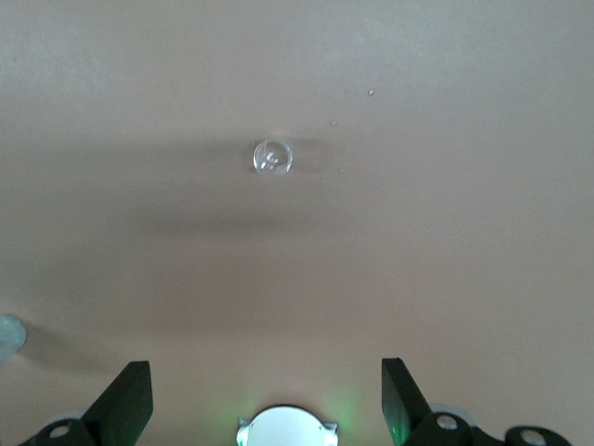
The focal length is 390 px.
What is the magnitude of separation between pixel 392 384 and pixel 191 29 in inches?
21.01

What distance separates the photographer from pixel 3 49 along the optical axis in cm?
54.8

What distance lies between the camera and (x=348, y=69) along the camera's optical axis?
53.1 cm

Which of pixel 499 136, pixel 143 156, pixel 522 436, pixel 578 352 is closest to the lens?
pixel 522 436

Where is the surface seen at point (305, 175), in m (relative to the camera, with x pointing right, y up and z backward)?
(0.012, 0.071, -0.583)

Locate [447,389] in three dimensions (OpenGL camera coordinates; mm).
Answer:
(266, -295, -695)

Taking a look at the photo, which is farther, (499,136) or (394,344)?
(394,344)

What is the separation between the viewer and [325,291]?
0.644 meters

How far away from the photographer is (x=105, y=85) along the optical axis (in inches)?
21.91

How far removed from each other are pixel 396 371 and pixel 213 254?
1.726 feet

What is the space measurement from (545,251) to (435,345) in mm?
231

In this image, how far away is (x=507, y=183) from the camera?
569mm

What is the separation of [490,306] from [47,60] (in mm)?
767

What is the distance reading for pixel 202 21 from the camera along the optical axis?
20.53 inches

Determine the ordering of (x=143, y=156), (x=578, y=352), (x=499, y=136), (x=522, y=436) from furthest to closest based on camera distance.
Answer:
(x=578, y=352) > (x=143, y=156) > (x=499, y=136) > (x=522, y=436)

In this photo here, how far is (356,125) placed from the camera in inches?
21.85

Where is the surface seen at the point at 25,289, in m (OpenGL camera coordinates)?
(-0.475, -0.116, -0.679)

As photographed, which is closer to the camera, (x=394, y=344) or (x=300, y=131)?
(x=300, y=131)

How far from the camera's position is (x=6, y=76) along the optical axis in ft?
1.838

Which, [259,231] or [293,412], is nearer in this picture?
[259,231]

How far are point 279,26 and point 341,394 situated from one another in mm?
613

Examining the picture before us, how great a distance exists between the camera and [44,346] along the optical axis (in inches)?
28.25

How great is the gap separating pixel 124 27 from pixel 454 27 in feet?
1.445
